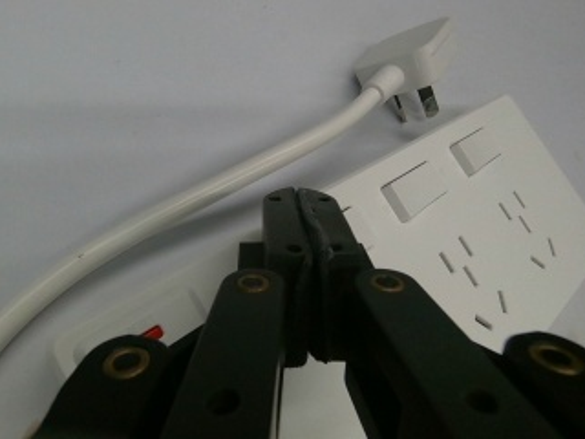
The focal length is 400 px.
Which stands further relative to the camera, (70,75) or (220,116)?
(220,116)

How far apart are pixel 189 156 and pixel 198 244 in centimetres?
3.1

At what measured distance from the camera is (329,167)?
16.2 cm

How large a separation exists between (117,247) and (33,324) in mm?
29

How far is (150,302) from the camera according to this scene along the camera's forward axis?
90mm

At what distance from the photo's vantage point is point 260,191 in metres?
0.144

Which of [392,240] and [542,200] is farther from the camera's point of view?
[542,200]

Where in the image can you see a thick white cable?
(156, 220)

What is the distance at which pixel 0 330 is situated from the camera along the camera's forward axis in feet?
0.296

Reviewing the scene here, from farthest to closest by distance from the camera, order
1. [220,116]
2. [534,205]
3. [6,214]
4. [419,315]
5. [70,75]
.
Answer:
[534,205] > [220,116] > [70,75] > [6,214] > [419,315]

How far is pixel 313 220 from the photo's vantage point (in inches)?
3.73

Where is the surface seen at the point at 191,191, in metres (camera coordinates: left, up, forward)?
(0.030, 0.008, 0.117)

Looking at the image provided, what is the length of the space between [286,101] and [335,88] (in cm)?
2.8

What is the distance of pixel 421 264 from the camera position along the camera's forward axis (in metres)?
0.132

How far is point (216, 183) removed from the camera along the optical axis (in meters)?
0.119

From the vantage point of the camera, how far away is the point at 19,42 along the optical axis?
4.75 inches

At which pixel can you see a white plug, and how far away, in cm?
[410, 59], 15.7 cm

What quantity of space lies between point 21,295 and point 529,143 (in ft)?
0.666

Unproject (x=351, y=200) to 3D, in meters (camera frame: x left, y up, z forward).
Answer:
(-0.019, 0.006, 0.128)
